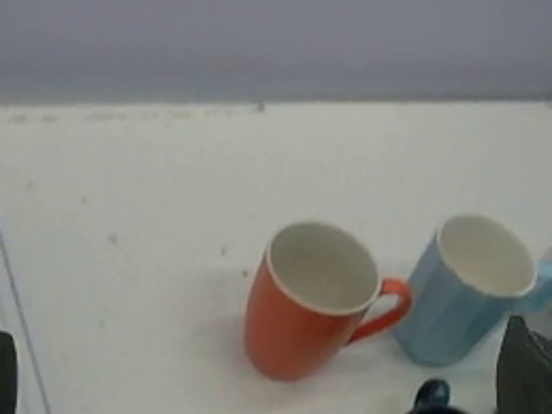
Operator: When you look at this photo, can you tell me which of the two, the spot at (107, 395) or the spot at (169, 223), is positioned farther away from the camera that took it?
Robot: The spot at (169, 223)
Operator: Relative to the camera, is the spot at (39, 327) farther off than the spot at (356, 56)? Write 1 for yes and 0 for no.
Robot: 0
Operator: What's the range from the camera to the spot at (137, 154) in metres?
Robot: 0.733 m
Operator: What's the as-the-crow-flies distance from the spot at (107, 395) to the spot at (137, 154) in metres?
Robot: 0.244 m
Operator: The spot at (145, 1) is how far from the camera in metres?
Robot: 0.745 m
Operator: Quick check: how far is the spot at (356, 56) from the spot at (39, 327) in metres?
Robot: 0.464 m
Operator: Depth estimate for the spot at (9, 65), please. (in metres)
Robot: 0.744 m
